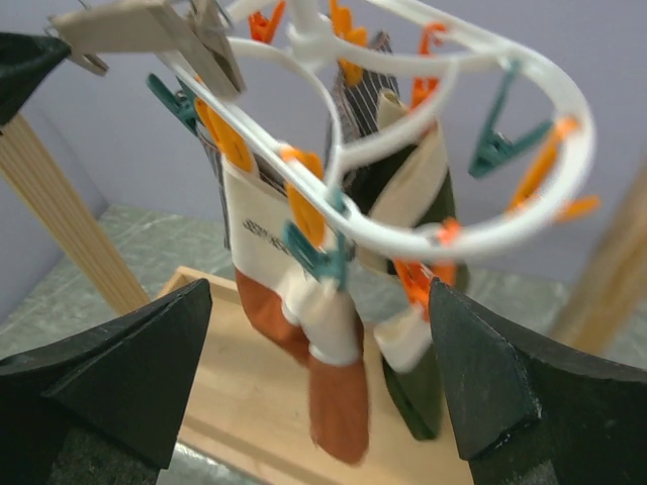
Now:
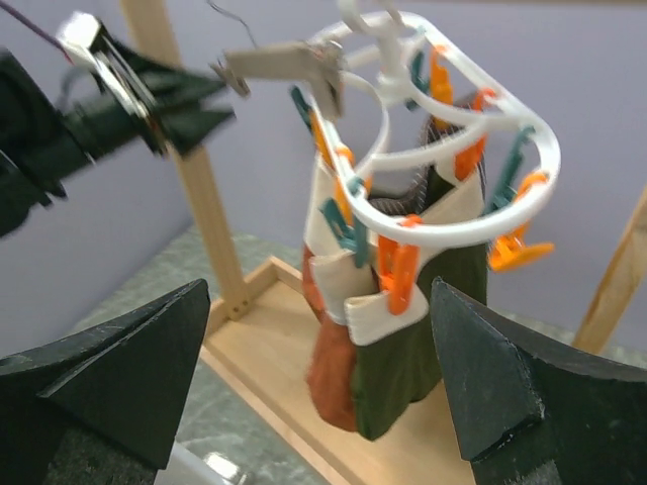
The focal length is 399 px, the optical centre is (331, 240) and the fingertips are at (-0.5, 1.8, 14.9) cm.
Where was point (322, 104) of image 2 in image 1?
[211, 80]
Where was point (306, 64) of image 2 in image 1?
[171, 28]
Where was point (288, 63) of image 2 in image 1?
[145, 29]
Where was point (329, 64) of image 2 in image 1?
[207, 23]
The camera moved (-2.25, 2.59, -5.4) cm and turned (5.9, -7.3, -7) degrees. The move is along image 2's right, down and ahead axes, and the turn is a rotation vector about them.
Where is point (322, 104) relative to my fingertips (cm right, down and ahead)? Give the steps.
In image 1: (211, 80)
Lens distortion: small
With the camera's turn undone = (211, 80) rotated by (-5.9, 7.3, 7) degrees = (284, 120)
Parallax in x = 284 - 322 = -38 px
Pixels from centre = 284 - 331 = -47 px
Depth = (focal length · move right - pixels from centre · move ahead) / parallax = (399 · (-2.25) - (-47) · (-5.4)) / (-38) = (-897.75 - 253.8) / (-38) = -1151.55 / (-38) = 30.3 cm
Right of the camera = (x - centre x) · depth / focal length = (322 - 331) · 30.3 / 399 = -0.7 cm
Down from the camera = (y - centre y) · depth / focal length = (104 - 240) · 30.3 / 399 = -10.3 cm
From the fingertips = (right, down, depth) - fingertips = (-0.7, -10.3, 30.3) - (-0.5, 1.8, 14.9) = (-0.2, -12.1, 15.4) cm
Would the fingertips close on that exact spot? no
